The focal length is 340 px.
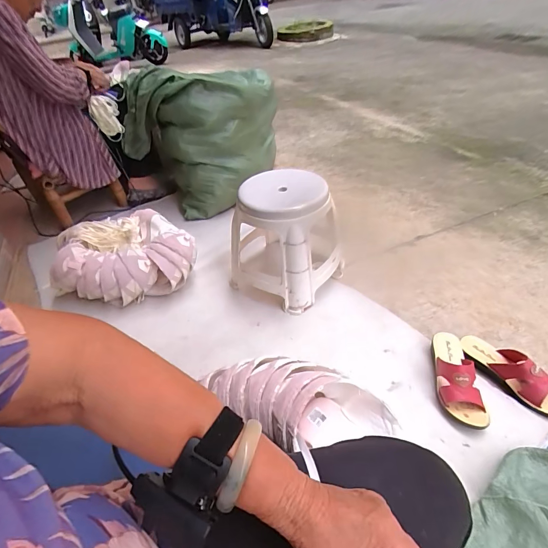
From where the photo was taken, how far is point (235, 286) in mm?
1069

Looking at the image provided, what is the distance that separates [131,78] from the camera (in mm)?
1230

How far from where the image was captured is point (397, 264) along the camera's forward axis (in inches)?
44.66

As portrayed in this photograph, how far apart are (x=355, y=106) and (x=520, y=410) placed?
2.108 m

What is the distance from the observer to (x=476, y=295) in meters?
0.982

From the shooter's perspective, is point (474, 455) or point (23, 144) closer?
point (474, 455)

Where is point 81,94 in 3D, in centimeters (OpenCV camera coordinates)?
(-63.8, -59.6, 114.3)

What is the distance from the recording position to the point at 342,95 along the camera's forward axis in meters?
2.481

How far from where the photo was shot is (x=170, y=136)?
1.262 meters

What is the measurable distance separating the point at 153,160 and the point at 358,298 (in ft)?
4.064

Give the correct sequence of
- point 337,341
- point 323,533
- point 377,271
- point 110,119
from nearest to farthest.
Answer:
point 323,533
point 337,341
point 377,271
point 110,119

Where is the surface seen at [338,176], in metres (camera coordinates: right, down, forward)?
(0.310, -0.467, 1.656)

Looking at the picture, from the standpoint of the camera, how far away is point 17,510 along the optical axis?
0.504 ft

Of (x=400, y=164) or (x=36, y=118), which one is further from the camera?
(x=400, y=164)

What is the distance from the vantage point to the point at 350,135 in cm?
198.1

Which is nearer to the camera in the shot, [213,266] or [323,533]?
[323,533]

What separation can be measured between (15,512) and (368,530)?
0.216m

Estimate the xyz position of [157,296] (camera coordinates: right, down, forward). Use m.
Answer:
(-0.374, 0.074, 1.097)

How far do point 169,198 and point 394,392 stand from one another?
1177mm

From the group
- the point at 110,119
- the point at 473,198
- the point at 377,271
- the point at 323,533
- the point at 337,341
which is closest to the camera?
the point at 323,533

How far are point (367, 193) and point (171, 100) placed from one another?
84.0cm

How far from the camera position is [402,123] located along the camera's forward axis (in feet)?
6.923

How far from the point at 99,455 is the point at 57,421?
181 millimetres
